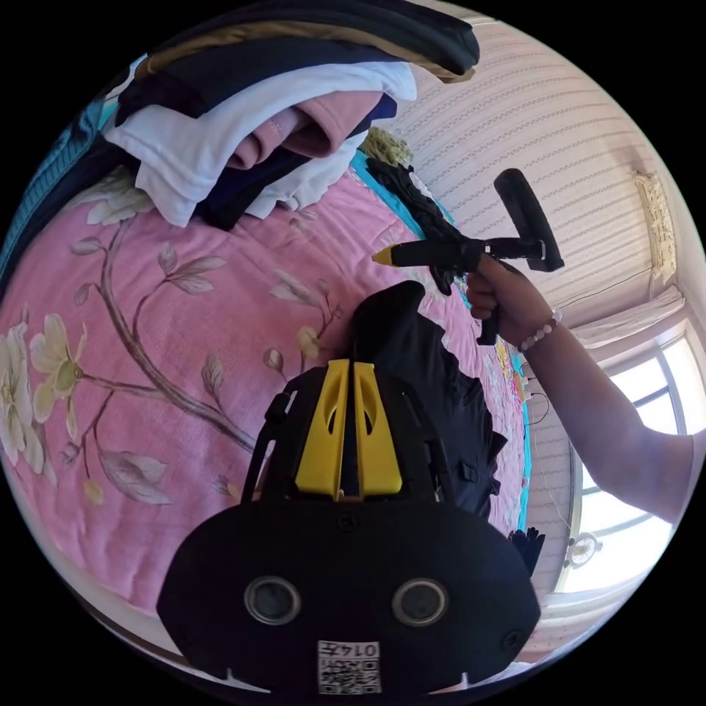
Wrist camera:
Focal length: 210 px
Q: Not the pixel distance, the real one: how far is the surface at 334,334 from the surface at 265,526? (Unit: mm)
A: That's roughly 182 millimetres.
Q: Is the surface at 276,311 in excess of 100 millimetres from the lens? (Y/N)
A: Y
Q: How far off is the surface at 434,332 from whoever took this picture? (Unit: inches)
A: I'd estimate 14.1 inches.
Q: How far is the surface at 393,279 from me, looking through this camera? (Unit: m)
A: Looks like 0.328 metres.
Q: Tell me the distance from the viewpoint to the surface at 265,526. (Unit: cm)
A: Depth: 4.3 centimetres.
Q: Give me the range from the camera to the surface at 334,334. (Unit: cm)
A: Maybe 21.0 centimetres.
